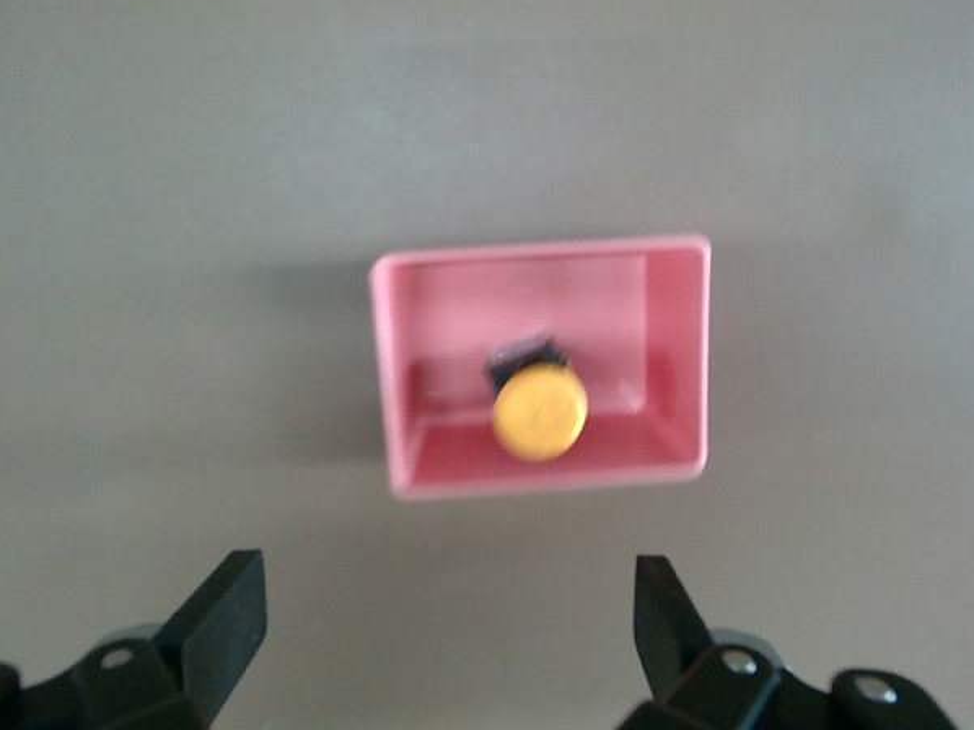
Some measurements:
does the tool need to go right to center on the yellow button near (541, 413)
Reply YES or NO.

YES

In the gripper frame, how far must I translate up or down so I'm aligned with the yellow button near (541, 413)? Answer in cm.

1.7 cm up

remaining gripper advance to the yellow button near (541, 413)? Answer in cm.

roughly 10.6 cm

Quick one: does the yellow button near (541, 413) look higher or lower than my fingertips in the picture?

higher

